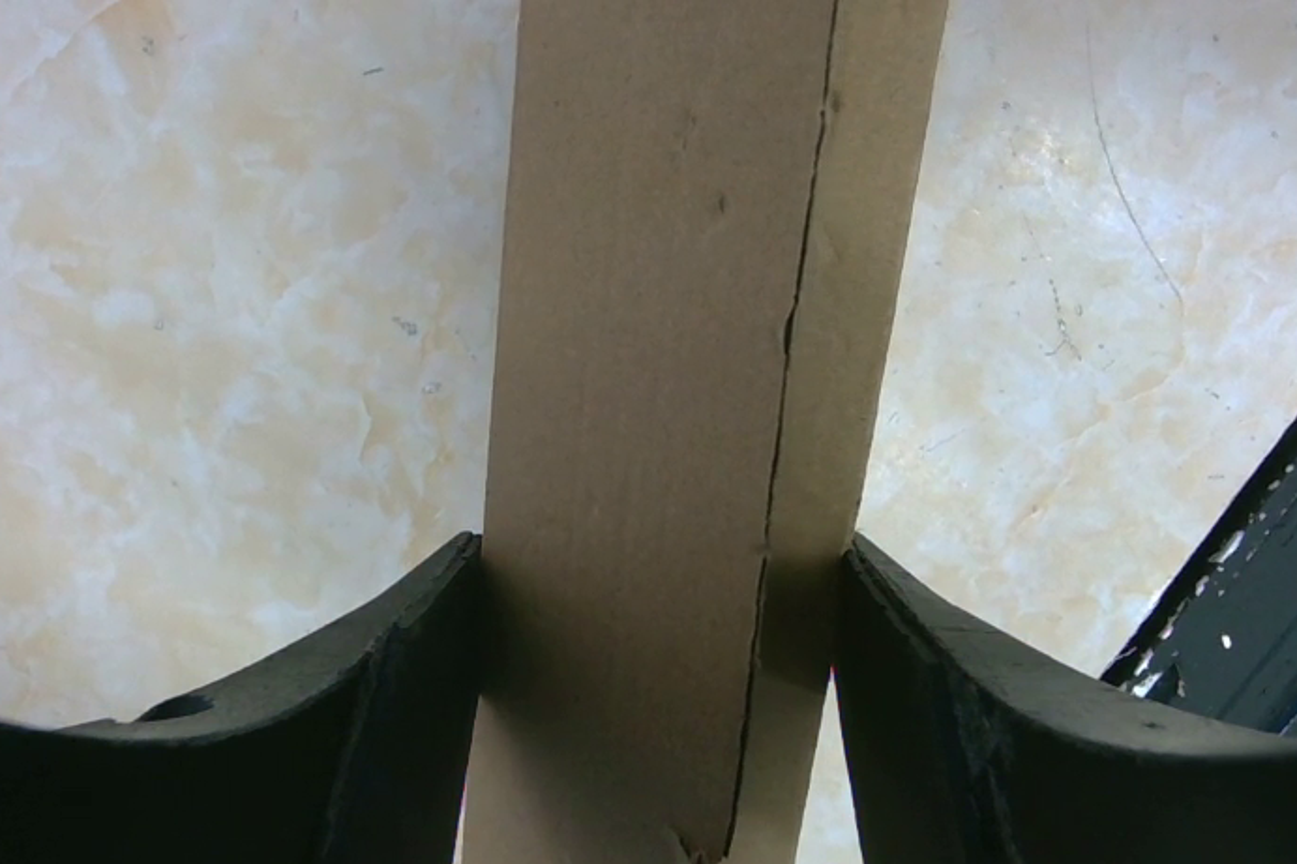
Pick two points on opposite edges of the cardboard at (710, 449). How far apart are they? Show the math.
Physical size ≈ 5.7 cm
Opposite edges: (491, 433), (865, 461)
Apparent size = √((865 − 491)² + (461 − 433)²) = 375 px
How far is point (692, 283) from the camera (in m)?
0.10
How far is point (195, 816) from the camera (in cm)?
5.5
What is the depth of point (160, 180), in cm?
30.1
